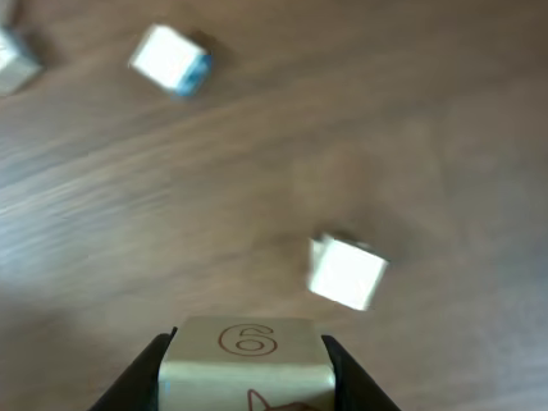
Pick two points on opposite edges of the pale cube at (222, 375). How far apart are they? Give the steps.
Real span ≈ 3.1 cm
Edges: (159, 375), (333, 375)
Apparent span = 333 − 159 = 174 px
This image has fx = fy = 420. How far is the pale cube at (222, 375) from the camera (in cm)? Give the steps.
Distance from the camera = focal length × real span ÷ apparent span = 420 × 3.1 ÷ 174 = 7.5 cm
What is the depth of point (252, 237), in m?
0.281
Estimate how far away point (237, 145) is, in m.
0.280
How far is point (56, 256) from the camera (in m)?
0.291
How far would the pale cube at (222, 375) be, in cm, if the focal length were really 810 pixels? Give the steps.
Distance from the camera = focal length × real span ÷ apparent span = 810 × 3.1 ÷ 174 = 14.4 cm
